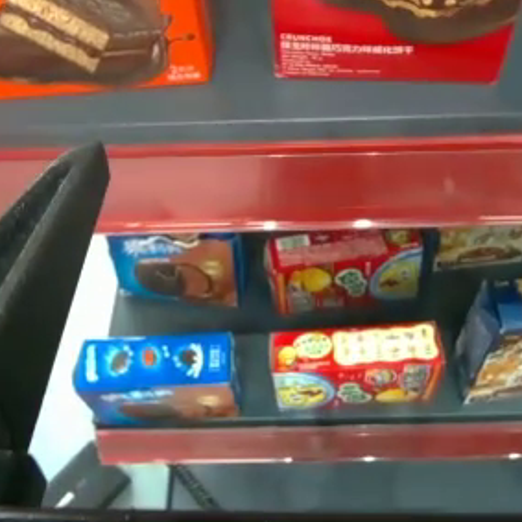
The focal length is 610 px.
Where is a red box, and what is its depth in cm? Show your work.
Location: (356, 364)
Endpoints: (274, 371), (443, 360)
Apparent span = √((443 − 274)² + (371 − 360)²) = 169 px
Real span ≈ 14.3 cm
Distance from the camera = focal length × real span / apparent span = 610 × 14.3 / 169 = 51.6 cm
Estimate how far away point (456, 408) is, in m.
0.56
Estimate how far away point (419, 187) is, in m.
0.26
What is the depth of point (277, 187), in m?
0.26
